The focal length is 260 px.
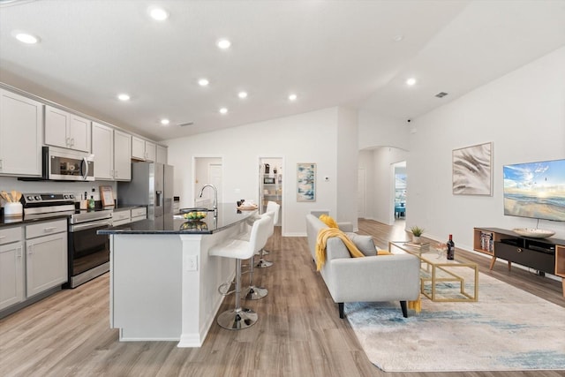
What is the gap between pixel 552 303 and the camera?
2.94 metres

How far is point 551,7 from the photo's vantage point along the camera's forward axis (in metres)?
3.05

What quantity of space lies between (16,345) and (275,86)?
14.4 ft

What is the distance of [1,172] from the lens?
8.91 feet

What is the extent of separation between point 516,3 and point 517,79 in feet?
5.41

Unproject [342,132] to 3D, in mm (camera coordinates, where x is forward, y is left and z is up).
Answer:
(6902, -1579, 1452)

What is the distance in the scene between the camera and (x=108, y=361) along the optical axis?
1.94 m

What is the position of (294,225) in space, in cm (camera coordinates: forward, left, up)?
(688, -31, -96)

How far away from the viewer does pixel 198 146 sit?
271 inches

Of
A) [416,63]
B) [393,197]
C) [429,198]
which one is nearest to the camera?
[416,63]

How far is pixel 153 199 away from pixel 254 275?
2667 mm

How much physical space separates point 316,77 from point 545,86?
10.9ft

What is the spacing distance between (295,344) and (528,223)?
168 inches

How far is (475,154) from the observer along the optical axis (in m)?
5.12

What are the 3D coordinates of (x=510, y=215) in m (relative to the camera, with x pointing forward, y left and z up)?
(4.32, -3.73, -0.45)

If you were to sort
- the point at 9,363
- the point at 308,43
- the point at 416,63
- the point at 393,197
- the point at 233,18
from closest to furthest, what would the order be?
the point at 9,363 < the point at 233,18 < the point at 308,43 < the point at 416,63 < the point at 393,197

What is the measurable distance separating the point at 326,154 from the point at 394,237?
8.99 feet

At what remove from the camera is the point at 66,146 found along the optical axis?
3516mm

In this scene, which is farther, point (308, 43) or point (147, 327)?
point (308, 43)

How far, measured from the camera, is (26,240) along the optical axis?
271cm

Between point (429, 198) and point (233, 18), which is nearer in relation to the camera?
point (233, 18)

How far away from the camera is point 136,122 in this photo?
5250 millimetres
